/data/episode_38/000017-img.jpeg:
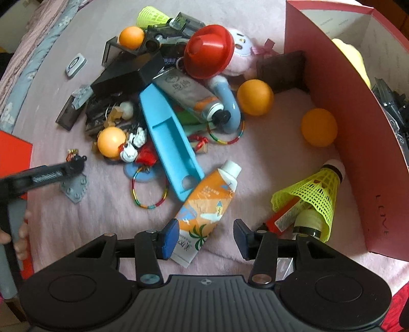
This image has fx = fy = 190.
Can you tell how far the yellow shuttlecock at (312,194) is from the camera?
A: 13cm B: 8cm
A: 13cm
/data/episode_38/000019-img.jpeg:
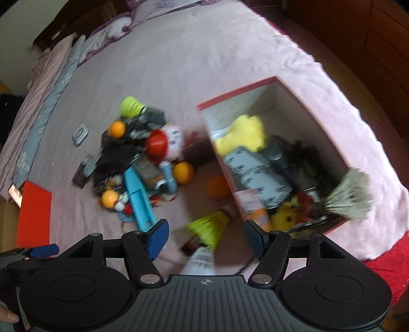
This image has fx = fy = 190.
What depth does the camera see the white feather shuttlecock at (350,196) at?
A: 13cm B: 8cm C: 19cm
C: 19cm
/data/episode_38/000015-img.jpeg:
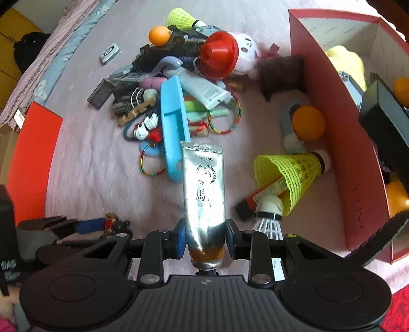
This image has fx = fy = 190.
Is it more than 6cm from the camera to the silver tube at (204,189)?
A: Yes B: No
A: Yes
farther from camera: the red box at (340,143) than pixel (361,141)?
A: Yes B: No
A: Yes
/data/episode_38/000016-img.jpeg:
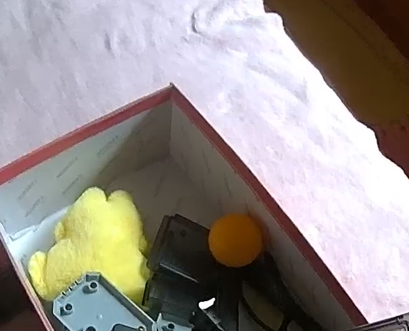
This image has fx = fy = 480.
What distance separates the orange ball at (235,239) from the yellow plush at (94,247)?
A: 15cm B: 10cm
B: 10cm
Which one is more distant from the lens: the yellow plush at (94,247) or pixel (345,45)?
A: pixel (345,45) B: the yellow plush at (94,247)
A: pixel (345,45)
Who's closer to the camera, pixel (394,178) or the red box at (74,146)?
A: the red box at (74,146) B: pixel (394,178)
A: the red box at (74,146)
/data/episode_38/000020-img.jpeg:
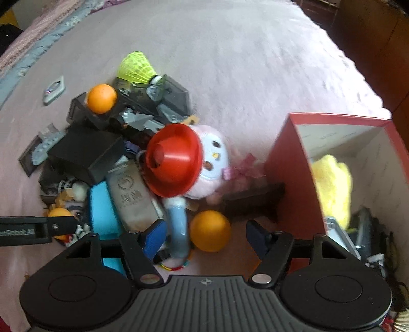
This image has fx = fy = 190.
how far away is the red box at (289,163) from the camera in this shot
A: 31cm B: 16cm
B: 16cm
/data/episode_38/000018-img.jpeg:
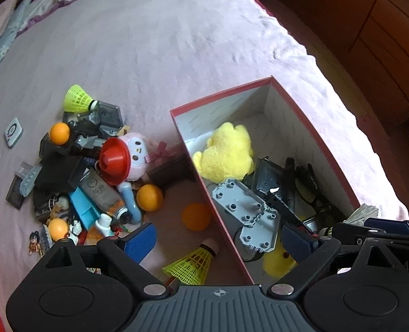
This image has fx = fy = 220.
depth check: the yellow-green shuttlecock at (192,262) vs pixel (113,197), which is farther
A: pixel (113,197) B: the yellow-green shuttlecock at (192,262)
A: pixel (113,197)
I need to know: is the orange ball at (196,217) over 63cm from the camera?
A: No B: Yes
A: No
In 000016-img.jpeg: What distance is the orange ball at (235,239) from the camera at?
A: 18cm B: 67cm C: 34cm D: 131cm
C: 34cm
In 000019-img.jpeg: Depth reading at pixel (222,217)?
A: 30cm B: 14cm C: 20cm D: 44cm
A: 30cm
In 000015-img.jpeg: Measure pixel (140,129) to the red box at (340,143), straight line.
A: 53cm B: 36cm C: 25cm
C: 25cm
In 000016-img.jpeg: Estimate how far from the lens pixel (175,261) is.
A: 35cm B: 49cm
A: 35cm
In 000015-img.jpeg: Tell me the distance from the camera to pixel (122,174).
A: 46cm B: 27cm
B: 27cm
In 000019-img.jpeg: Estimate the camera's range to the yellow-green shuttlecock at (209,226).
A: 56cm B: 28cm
B: 28cm
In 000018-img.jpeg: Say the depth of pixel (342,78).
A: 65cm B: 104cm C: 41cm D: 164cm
B: 104cm
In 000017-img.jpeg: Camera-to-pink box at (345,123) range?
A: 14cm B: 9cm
A: 14cm
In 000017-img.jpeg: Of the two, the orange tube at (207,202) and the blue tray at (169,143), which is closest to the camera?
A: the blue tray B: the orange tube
B: the orange tube
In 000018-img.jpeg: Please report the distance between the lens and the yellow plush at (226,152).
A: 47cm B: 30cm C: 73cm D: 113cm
B: 30cm
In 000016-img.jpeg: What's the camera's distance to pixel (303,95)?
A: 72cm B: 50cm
B: 50cm
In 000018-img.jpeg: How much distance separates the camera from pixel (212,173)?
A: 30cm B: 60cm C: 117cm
A: 30cm
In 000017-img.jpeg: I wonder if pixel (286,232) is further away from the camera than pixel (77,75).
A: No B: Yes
A: No
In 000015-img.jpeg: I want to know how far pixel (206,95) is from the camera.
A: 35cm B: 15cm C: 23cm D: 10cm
C: 23cm
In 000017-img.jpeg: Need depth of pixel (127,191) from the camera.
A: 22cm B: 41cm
A: 22cm
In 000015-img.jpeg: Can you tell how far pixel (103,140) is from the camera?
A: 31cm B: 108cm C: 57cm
A: 31cm
